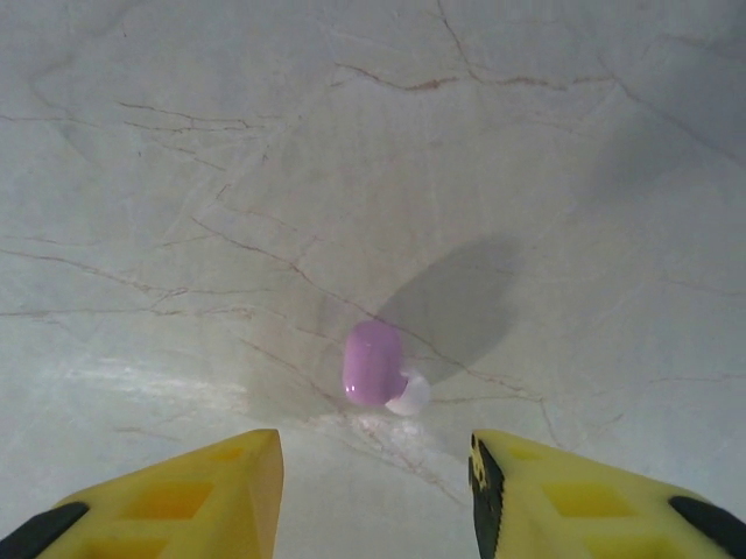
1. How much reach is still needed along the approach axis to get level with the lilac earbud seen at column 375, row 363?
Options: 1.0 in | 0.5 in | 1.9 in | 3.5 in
1.0 in
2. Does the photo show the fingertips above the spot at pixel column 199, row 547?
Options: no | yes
yes
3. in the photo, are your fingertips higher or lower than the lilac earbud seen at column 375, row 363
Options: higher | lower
lower
